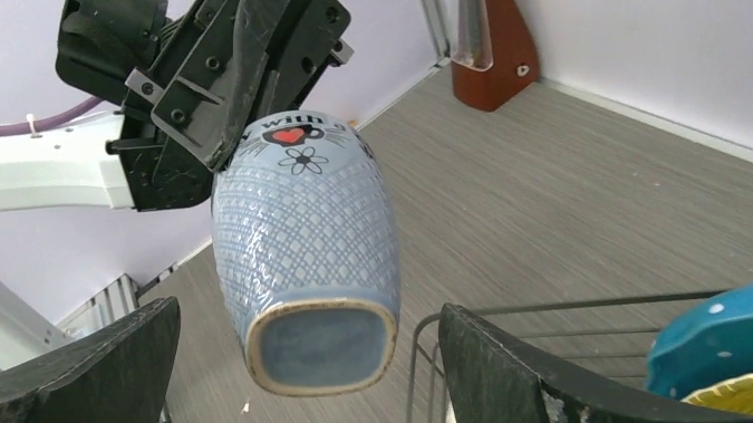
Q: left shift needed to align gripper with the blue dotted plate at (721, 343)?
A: no
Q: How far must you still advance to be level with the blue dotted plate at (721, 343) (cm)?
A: Counting only the direction the gripper points, the blue dotted plate at (721, 343) is ahead of the jaw tips by 5.7 cm.
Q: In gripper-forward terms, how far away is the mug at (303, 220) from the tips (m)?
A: The mug at (303, 220) lies ahead of the gripper tips, along the gripper axis, by 0.011 m.
